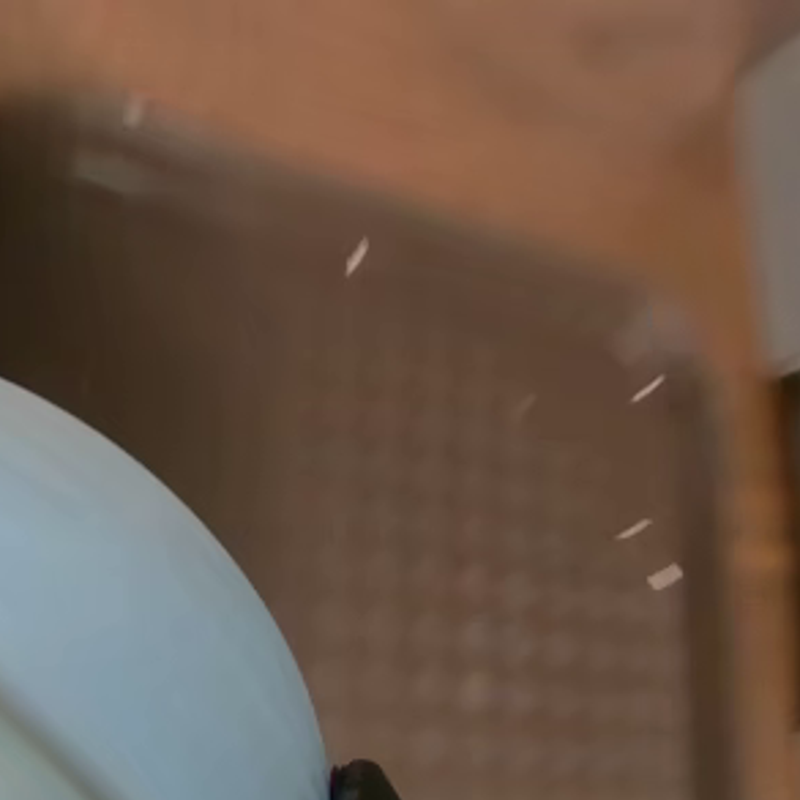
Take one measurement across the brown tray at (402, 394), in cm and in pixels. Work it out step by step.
True size ≈ 33.3 cm
Edges: (50, 104), (731, 782)
Apparent size = √((731 − 50)² + (782 − 104)²) = 961 px
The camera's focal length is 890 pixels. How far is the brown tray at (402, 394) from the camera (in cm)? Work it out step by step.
Distance = focal length × true size ÷ apparent size = 890 × 33.3 ÷ 961 = 30.8 cm
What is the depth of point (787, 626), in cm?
36.5
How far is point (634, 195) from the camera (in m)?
0.385
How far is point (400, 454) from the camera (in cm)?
30.0
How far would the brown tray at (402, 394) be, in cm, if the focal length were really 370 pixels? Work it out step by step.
Distance = focal length × true size ÷ apparent size = 370 × 33.3 ÷ 961 = 12.8 cm
